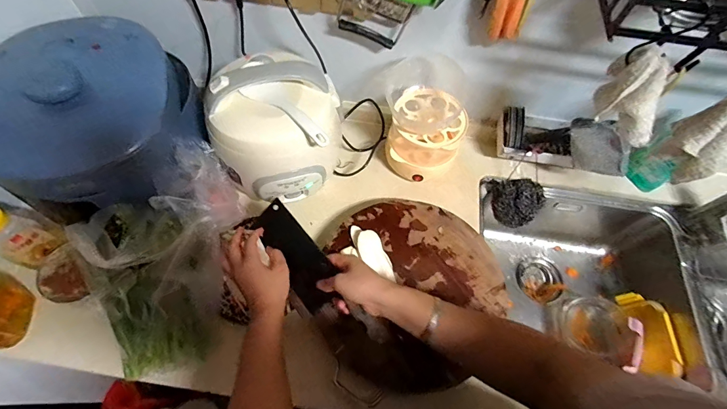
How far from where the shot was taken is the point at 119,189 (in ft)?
1.725

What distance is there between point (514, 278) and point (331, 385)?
0.522 m

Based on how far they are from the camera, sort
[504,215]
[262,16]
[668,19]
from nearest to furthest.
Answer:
[668,19]
[262,16]
[504,215]

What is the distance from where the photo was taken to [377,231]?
65.5cm

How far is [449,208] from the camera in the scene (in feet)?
2.398

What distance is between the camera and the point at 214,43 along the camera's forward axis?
71.1 centimetres

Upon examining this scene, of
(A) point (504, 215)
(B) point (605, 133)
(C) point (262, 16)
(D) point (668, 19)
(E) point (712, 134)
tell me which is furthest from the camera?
(A) point (504, 215)

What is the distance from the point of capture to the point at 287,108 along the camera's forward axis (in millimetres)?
565

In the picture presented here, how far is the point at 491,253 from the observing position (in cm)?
64.2

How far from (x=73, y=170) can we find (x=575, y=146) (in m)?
0.784

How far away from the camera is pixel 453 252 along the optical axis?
2.105 feet

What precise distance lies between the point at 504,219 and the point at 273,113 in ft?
1.658

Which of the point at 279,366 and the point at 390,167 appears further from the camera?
the point at 390,167

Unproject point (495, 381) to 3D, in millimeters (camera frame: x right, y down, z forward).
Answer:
(156, 209, 429)

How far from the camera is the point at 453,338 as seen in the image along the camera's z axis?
43.7cm

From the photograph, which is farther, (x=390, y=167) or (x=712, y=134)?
(x=390, y=167)

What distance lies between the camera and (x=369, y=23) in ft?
2.063

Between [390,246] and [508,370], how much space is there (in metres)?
0.282

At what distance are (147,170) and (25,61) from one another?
0.717 ft

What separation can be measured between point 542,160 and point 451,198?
196mm

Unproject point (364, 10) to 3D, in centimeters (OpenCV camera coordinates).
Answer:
(0.2, -31.3, 58.5)

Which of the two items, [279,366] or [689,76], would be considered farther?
[689,76]

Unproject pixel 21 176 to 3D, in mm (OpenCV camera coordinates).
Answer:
(-452, -37, 479)
